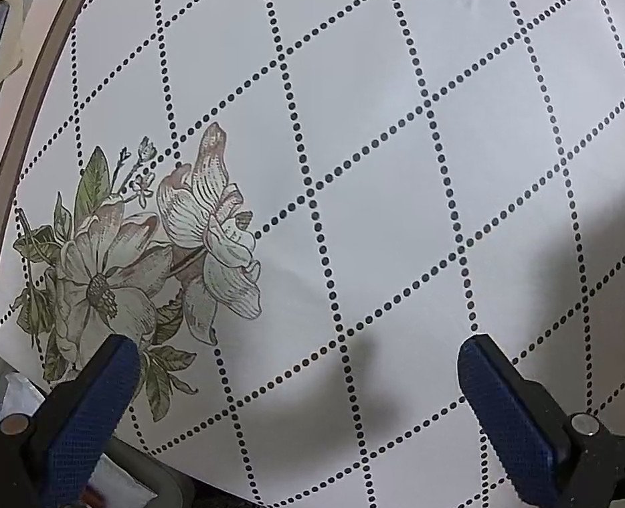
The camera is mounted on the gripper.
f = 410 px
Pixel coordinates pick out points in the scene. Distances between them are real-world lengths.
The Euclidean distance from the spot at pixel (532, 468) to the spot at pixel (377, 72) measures 16 centimeters.
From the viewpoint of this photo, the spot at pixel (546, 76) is 16 centimeters away.
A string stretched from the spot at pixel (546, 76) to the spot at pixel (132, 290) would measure 23 centimeters.
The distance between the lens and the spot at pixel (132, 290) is 19 centimeters.
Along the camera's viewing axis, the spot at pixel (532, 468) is 7 centimeters out.
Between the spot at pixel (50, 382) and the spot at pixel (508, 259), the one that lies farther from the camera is the spot at pixel (50, 382).
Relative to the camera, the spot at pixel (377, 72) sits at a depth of 17 centimeters.
